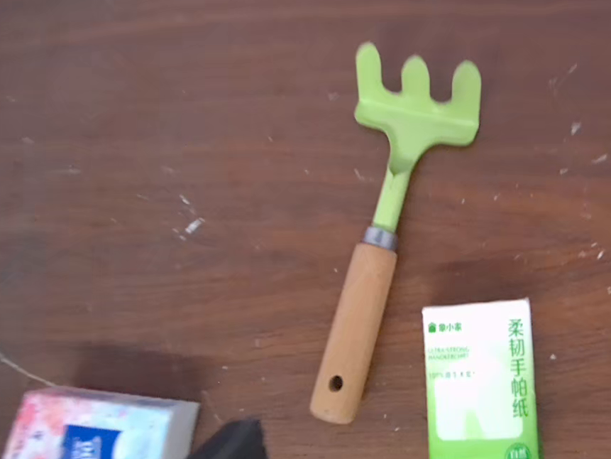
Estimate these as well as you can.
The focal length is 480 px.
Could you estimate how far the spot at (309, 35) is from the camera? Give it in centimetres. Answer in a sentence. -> Seen from the camera, the spot at (309, 35) lies at a depth of 31.6 centimetres.
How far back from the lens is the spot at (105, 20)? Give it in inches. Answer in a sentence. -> Looking through the camera, the spot at (105, 20) is about 14.5 inches away.
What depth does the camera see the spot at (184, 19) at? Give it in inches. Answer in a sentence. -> The spot at (184, 19) is at a depth of 13.7 inches.
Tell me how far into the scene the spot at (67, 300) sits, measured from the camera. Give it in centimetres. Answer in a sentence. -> The spot at (67, 300) is at a depth of 32.4 centimetres.
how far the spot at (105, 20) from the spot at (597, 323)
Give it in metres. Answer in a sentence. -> The Euclidean distance from the spot at (105, 20) to the spot at (597, 323) measures 0.364 metres.
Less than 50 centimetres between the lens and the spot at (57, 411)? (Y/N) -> Y
